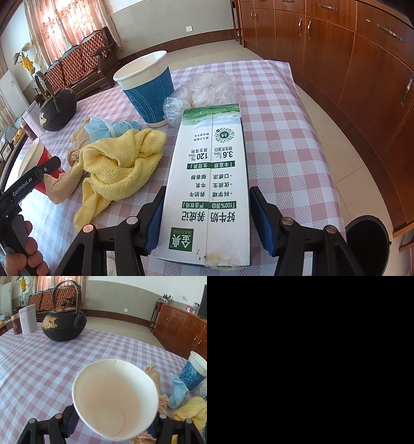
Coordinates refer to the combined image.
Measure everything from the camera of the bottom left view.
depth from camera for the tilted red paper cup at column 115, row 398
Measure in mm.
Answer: Around 115 millimetres.
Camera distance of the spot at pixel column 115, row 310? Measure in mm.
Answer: Around 2190 millimetres.
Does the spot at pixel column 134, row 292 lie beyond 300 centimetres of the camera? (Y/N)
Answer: N.
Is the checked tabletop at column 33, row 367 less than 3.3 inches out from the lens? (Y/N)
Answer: N.
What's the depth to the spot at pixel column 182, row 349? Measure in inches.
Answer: Around 38.8 inches.
